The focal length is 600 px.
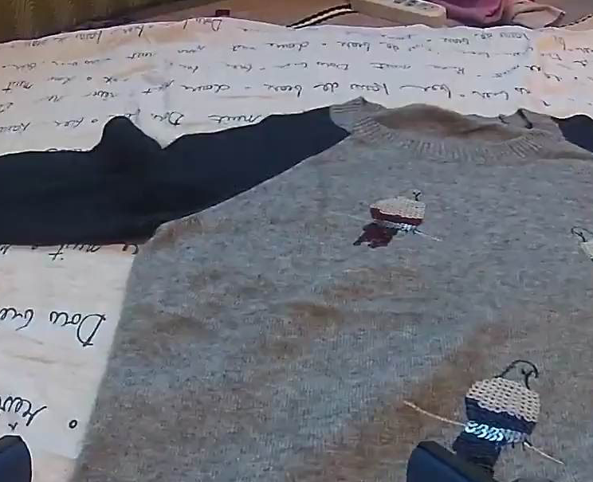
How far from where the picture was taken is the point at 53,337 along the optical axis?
288 mm

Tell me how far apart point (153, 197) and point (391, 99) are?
10.11 inches

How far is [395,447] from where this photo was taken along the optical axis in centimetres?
22.9

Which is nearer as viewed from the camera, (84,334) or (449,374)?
(449,374)

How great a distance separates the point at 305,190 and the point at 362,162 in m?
0.060

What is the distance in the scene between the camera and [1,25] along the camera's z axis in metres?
0.883

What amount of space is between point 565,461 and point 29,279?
0.995 ft

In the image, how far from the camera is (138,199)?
1.274 ft

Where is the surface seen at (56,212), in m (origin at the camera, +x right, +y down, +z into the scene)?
(-0.165, -0.022, 0.387)

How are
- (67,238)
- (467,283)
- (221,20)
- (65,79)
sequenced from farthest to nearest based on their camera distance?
(221,20), (65,79), (67,238), (467,283)

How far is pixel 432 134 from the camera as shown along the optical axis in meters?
0.465

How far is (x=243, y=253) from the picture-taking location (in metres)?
0.338

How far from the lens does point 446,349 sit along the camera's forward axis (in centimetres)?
27.4

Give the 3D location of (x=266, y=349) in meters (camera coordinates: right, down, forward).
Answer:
(-0.014, 0.051, 0.276)

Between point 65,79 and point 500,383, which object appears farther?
point 65,79

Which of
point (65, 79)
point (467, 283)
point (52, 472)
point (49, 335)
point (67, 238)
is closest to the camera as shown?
point (52, 472)

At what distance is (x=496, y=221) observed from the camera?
37.0 centimetres

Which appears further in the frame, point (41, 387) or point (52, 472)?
point (41, 387)

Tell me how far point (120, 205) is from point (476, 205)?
23.8 centimetres

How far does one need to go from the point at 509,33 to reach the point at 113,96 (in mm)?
500

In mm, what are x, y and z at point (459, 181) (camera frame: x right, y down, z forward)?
(116, -44, 409)

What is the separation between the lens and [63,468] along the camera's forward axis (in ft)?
0.730

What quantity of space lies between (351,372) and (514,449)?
0.269 feet
